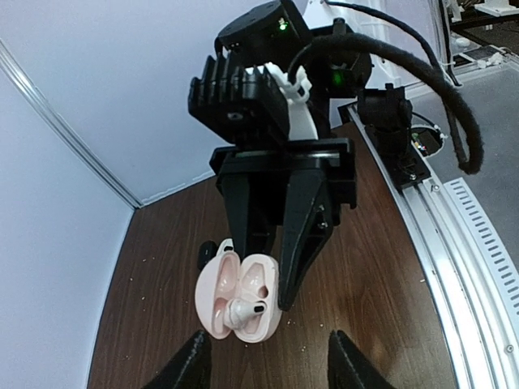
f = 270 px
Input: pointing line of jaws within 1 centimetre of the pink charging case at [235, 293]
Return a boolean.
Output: False
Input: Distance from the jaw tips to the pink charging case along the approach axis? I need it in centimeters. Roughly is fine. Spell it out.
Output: Four centimetres.
